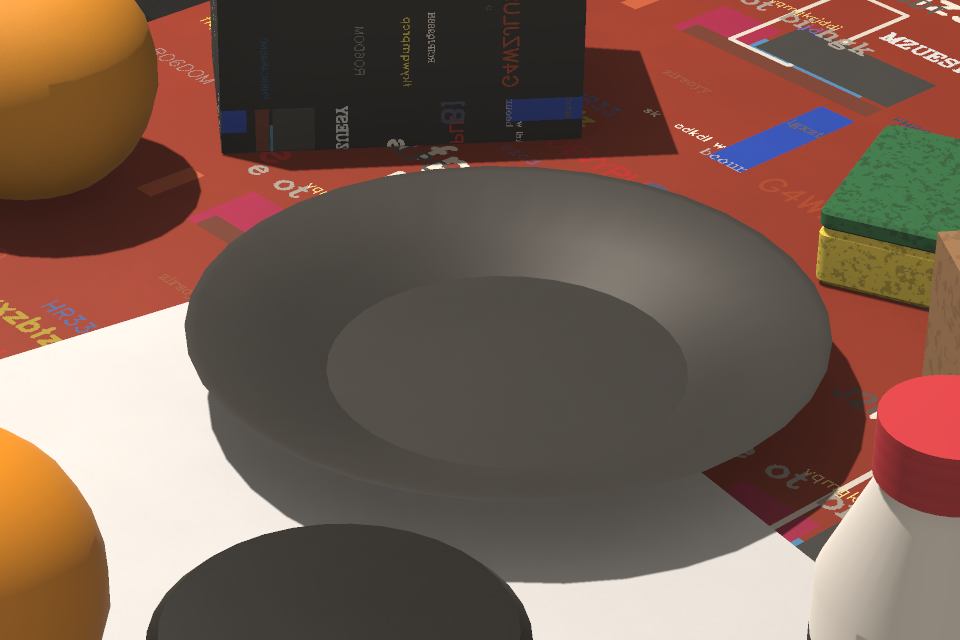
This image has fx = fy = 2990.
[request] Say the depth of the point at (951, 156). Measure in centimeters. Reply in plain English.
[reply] Roughly 88 cm.
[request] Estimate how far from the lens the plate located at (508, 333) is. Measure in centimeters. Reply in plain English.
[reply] The camera is 83 cm from the plate located at (508, 333).
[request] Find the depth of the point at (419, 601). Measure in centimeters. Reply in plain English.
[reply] Looks like 48 cm.
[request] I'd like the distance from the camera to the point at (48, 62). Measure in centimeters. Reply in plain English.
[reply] Approximately 86 cm.
